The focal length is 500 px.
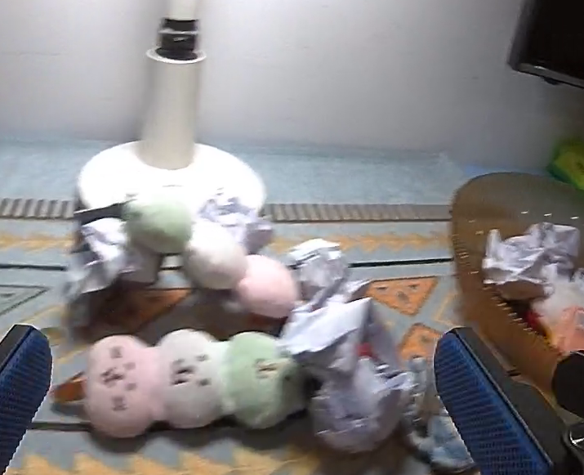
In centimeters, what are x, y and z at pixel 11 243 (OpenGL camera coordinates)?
(-20.2, -0.8, -32.3)

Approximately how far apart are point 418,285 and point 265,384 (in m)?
0.184

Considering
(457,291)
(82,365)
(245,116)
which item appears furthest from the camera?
(245,116)

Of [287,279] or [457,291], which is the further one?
[457,291]

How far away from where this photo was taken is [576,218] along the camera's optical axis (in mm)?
420

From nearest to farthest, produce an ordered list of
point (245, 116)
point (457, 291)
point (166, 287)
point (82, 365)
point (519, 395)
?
1. point (519, 395)
2. point (82, 365)
3. point (166, 287)
4. point (457, 291)
5. point (245, 116)

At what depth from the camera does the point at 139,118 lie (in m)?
0.461

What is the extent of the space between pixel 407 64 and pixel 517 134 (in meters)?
0.204

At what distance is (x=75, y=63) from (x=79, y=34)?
28 mm

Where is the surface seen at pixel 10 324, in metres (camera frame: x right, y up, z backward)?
(-0.168, -0.056, -0.266)

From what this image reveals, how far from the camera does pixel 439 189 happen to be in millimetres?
526

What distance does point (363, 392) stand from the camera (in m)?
0.232

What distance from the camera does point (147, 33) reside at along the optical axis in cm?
41.7

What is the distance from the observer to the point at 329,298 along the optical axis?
1.064 feet

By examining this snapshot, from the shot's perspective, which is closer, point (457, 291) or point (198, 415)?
point (198, 415)

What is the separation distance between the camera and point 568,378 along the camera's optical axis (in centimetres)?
18.9

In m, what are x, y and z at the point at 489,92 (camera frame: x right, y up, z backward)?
(0.241, 0.167, -0.553)

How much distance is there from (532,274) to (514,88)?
1.033 ft

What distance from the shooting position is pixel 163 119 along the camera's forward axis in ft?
1.292

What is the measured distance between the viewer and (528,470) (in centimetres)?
7.2

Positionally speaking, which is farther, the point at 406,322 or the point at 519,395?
the point at 406,322

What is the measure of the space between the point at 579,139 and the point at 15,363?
0.736m

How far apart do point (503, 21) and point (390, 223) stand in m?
0.282
